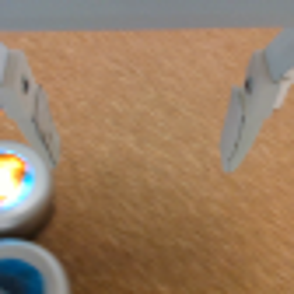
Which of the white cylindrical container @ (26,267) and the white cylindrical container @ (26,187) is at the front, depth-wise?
white cylindrical container @ (26,267)
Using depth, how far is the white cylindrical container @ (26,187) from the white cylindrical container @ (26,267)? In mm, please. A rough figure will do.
51
